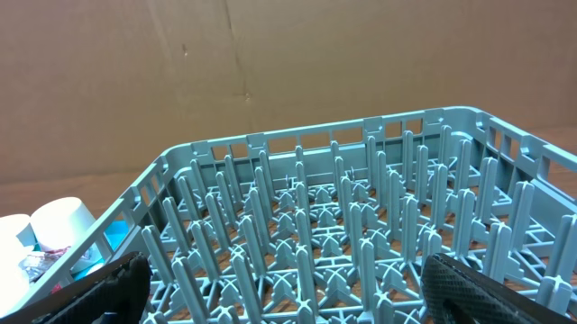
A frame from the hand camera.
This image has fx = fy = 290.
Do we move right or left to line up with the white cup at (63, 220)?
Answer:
left
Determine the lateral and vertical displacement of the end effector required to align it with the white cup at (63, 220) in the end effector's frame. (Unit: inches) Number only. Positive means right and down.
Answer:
-11, 6
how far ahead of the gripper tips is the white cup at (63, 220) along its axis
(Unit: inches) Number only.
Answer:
9
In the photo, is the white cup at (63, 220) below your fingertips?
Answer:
no
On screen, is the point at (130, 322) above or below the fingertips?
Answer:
below
